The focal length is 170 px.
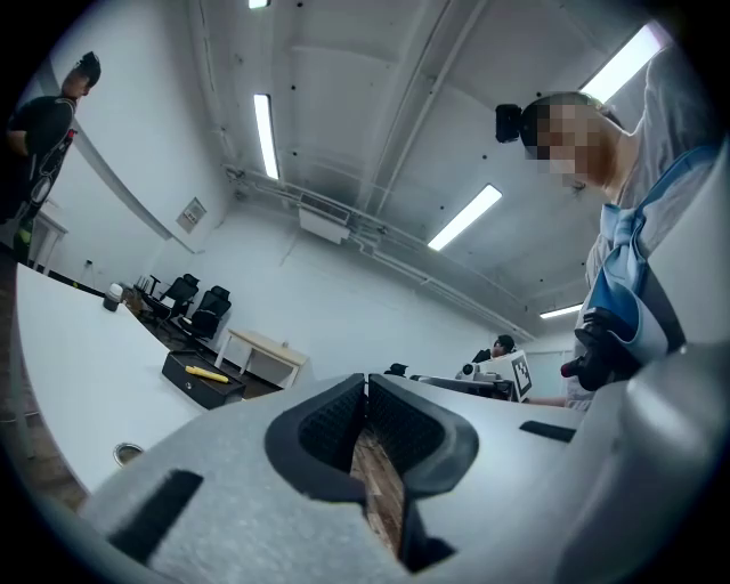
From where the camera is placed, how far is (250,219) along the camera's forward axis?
3.171m

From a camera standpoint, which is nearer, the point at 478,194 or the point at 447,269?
the point at 478,194

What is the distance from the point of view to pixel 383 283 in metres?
3.497

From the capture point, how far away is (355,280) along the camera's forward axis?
3.377 m

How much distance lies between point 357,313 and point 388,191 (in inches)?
84.43

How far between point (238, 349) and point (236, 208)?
3.054m

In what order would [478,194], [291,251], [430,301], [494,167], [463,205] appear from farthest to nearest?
[430,301], [291,251], [463,205], [494,167], [478,194]

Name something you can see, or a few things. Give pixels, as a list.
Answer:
- knife (207, 374)

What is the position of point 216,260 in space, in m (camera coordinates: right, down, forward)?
(-2.959, -0.597, 2.782)

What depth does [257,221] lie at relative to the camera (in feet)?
10.497

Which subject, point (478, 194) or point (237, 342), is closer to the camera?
point (478, 194)

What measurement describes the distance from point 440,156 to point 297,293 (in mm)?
3172

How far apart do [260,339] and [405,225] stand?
3.270 metres

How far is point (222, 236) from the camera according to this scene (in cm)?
292.7

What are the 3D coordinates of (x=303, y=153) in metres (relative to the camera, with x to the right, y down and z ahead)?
(-1.005, -2.266, 2.315)

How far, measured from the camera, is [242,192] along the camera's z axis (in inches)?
121.38

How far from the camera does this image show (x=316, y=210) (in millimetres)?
2720

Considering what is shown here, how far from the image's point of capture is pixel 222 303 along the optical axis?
242.7cm
